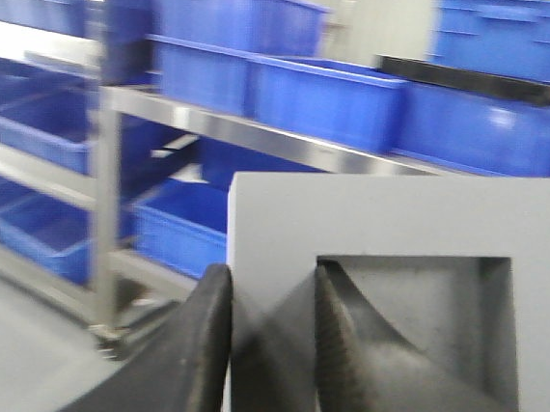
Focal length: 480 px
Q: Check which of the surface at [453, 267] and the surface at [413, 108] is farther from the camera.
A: The surface at [413, 108].
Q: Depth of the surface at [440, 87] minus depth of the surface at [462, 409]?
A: Around 952mm.
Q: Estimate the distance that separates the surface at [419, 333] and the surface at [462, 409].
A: Around 68mm.
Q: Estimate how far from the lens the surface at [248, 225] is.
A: Around 116mm.
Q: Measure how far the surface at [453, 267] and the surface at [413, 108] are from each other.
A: Around 993mm.
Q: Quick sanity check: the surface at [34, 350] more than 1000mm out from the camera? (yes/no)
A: Yes.
